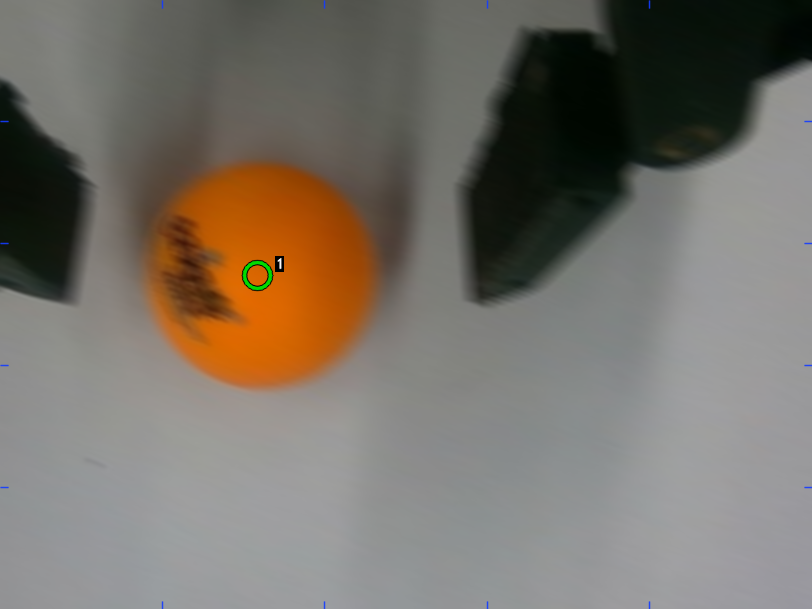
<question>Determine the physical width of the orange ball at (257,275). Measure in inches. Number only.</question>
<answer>1.5</answer>
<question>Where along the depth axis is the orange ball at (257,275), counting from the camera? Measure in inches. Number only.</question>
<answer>3.2</answer>
